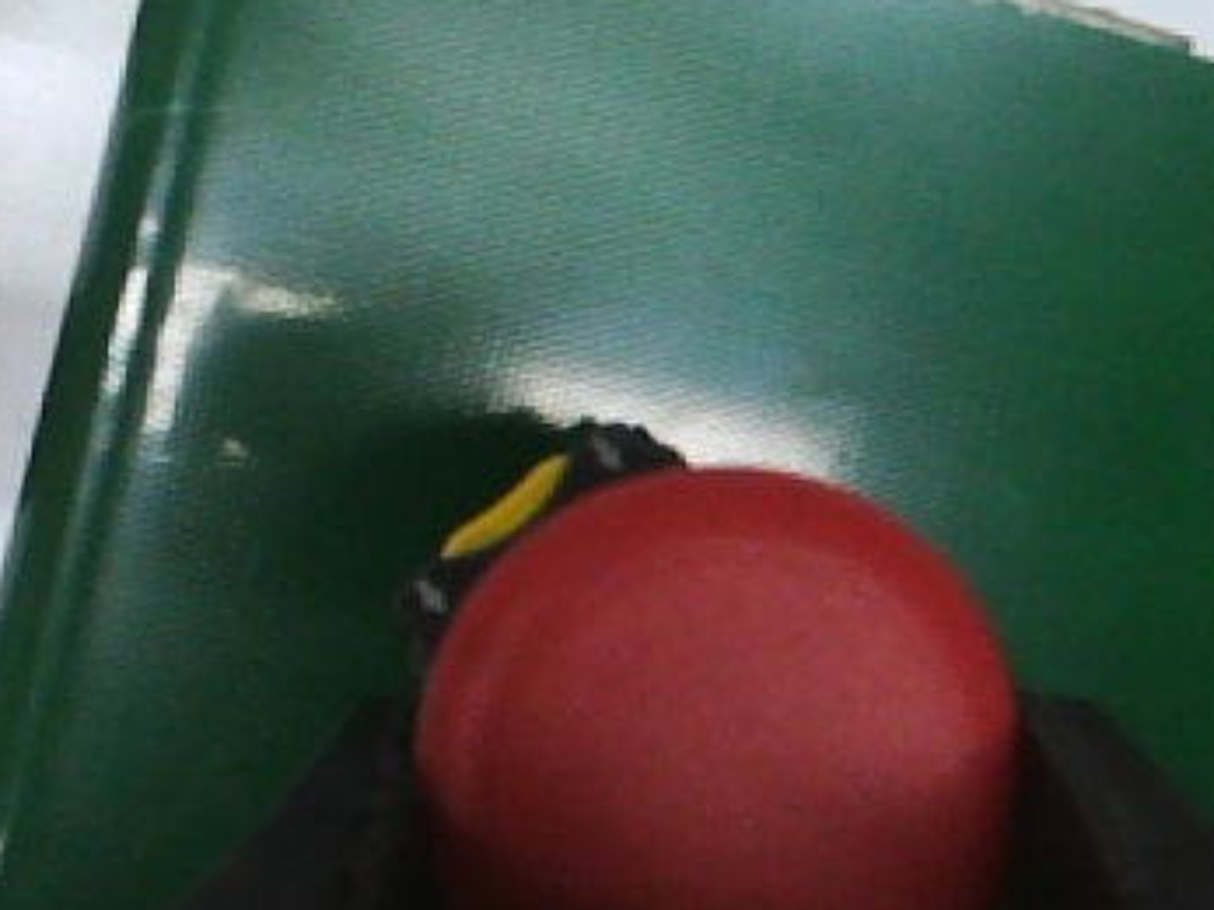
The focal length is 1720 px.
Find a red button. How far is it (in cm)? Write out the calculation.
Position in the image: (718, 715)
Edges: (440, 845), (1015, 720)
Span in pixels = sqrt((1015 - 440)^2 + (845 - 720)^2) = 588 px
Physical span ≈ 3.6 cm
Distance = focal length * physical span / span in pixels = 1720 * 3.6 / 588 = 10.5 cm
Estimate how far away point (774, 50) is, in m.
0.186
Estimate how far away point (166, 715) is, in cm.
17.6
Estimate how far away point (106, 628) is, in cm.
17.5
